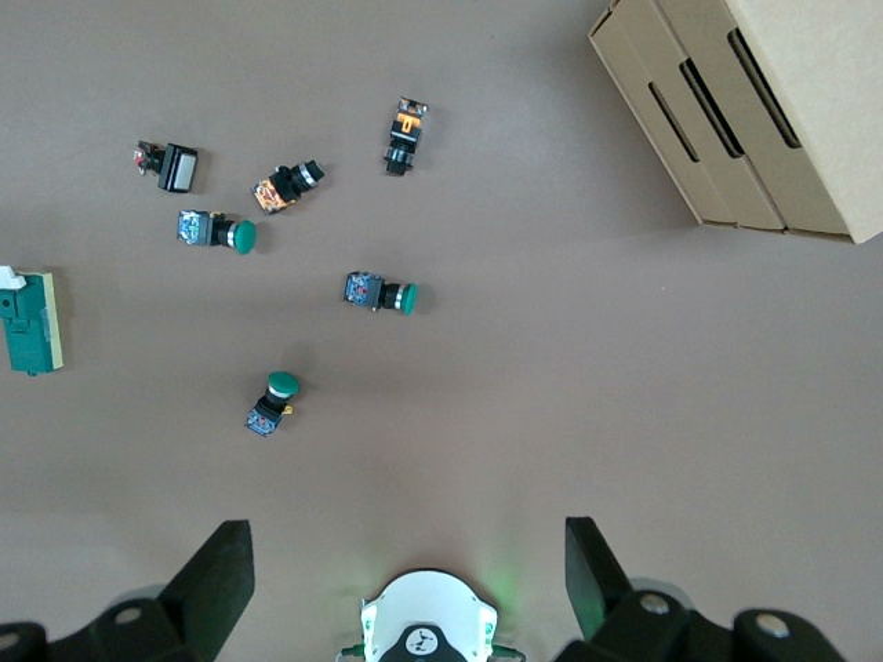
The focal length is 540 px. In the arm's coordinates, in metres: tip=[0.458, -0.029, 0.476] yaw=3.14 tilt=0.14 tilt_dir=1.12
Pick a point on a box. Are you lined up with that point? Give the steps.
Box: pixel (755, 97)
Spot straight below the gripper: (455, 286)
Error right in the picture ≈ 0.214 m
Error up in the picture ≈ 0.164 m
Picture right, in the arm's axes = (cos(yaw), sin(yaw)) = (cos(3.14), sin(3.14)) = (-1.000, 0.002)
Picture up, in the arm's axes = (-sin(yaw), cos(yaw)) = (-0.002, -1.000)
Move = error right × picture right + error up × picture up = 0.214 × (-1.000, 0.002) + 0.164 × (-0.002, -1.000) = (-0.214, -0.164) m
Target = tip + move = (0.458, -0.029) + (-0.214, -0.164) = (0.244, -0.193) m
Distance to move = √((-0.214)² + (-0.164)²) = 0.270 m
Lined up (within 0.02 m)? 0.270 ≥ 0.02, so no
